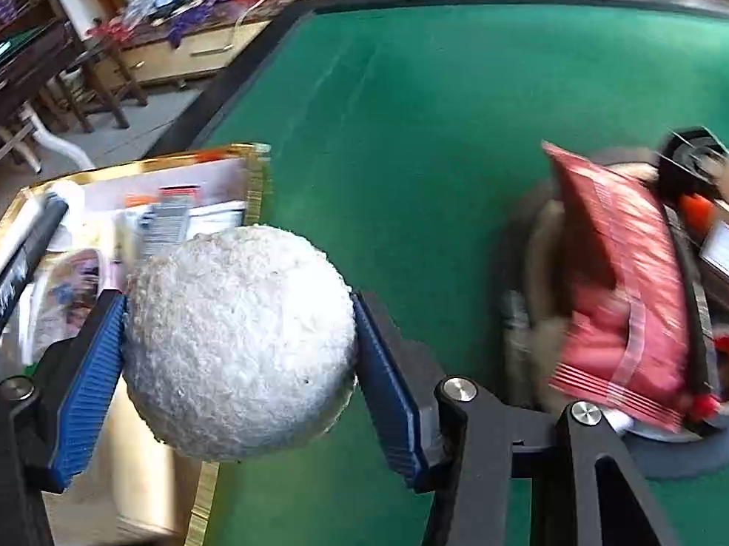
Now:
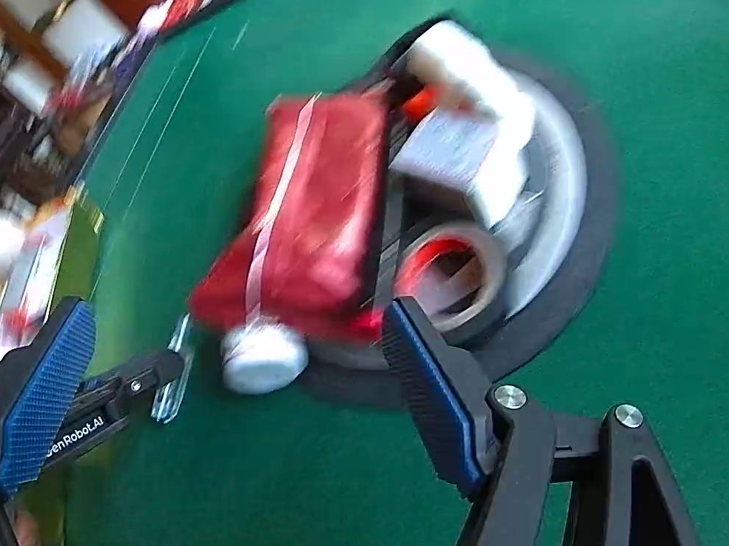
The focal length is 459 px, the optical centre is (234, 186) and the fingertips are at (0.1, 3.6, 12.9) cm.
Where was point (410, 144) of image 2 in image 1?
[712, 245]
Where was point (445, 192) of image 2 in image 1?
out of view
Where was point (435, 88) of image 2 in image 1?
[718, 199]
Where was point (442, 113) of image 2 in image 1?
[726, 224]
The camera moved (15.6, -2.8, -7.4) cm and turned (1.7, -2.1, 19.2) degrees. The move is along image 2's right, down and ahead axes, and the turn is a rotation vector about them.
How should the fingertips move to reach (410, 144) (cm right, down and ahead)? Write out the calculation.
Same point in image 1: (712, 245)
Lens distortion: too large to triangulate
Depth: about 19.0 cm
Right of the camera: about 7.7 cm
Down from the camera: about -1.8 cm
From the fingertips = (right, down, depth) - fingertips = (7.7, -1.8, 19.0) - (0.1, 3.6, 12.9) = (7.6, -5.4, 6.1) cm
Between the fingers? no
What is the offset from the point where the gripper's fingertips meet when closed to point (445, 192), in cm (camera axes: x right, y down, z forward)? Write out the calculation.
Same point in image 1: out of view, so can't triangulate
Depth: about 17.0 cm
Right of the camera: about 8.5 cm
Down from the camera: about 0.3 cm
From the fingertips = (right, down, depth) - fingertips = (8.5, 0.3, 17.0) - (0.1, 3.6, 12.9) = (8.4, -3.3, 4.1) cm
Between the fingers? no
